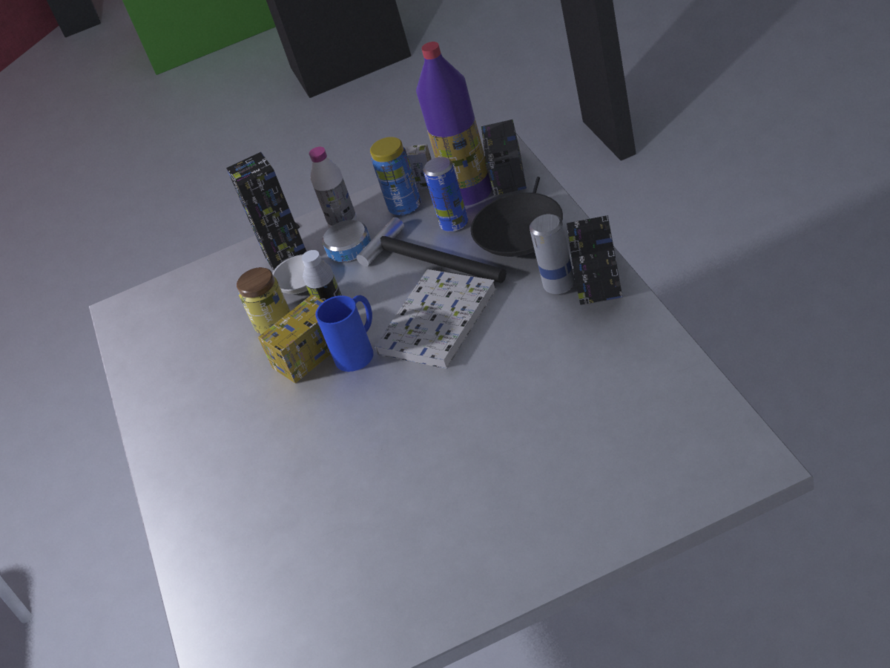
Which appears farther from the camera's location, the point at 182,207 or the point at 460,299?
the point at 182,207

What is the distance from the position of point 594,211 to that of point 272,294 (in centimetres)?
156.7

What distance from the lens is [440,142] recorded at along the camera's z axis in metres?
2.164

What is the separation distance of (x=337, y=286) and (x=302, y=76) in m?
2.249

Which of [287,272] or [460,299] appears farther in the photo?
[287,272]

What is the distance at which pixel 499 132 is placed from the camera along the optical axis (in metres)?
2.266

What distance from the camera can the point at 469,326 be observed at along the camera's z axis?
200.3cm

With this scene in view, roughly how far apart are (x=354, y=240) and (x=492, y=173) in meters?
0.280

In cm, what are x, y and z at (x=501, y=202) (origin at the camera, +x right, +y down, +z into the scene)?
(10.1, -23.4, 218.3)

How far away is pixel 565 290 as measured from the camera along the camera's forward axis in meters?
2.012

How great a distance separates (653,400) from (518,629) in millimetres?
410

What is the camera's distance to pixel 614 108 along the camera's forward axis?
3.445 meters

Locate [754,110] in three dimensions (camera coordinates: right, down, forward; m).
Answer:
(0.910, -0.655, 3.595)

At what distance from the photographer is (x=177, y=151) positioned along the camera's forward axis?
418.4 centimetres

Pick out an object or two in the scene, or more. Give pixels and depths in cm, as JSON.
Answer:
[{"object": "box", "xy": [296, 341], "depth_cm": 197.7}, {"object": "can", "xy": [345, 240], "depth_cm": 220.1}]

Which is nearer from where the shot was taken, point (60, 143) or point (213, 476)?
point (213, 476)

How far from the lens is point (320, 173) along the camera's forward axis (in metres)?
2.201

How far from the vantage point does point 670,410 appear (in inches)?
70.28
